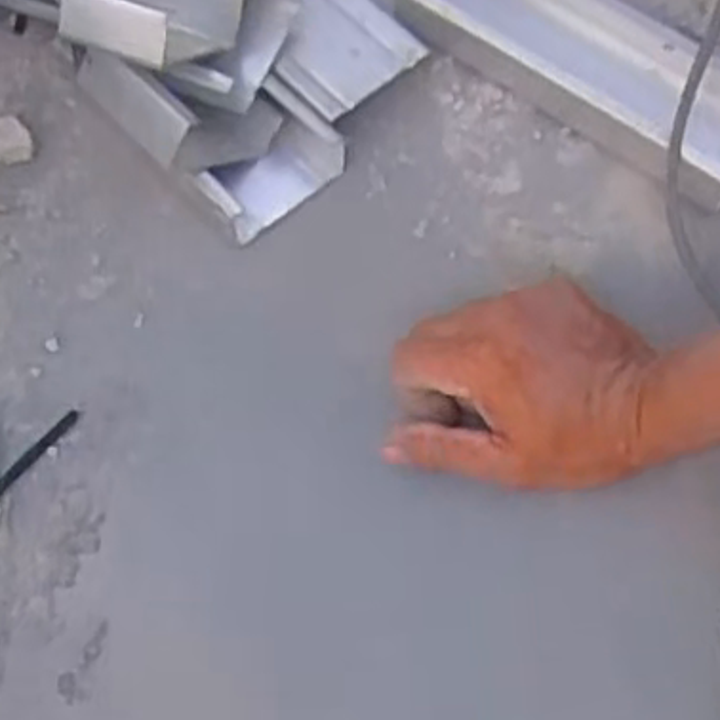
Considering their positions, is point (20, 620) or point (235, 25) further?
point (235, 25)

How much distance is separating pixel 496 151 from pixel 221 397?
21.1 cm

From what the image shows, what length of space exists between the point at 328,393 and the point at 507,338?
0.370 feet

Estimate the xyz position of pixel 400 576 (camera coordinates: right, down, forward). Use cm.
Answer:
(2.0, 10.3, 59.7)

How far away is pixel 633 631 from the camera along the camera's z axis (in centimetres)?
57.4

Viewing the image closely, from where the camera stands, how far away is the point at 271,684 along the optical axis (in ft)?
1.880

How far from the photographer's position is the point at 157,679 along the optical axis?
1.878 feet

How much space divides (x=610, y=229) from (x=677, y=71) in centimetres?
10.8

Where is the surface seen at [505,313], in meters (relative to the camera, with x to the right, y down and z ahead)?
(0.068, -0.022, 0.570)

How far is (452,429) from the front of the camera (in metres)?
0.587

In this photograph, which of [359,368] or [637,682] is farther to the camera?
[359,368]

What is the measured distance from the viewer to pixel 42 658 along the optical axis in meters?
0.575

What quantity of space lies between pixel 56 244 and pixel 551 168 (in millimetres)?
278

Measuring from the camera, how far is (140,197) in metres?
0.683

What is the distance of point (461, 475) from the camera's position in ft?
1.936

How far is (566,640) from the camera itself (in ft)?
1.886

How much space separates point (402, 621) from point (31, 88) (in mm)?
379

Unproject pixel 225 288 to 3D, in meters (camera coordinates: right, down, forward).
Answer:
(-0.071, -0.038, 0.650)

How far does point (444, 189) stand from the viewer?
2.223 feet

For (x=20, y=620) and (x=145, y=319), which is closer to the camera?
(x=20, y=620)

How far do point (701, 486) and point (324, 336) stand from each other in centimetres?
20.5
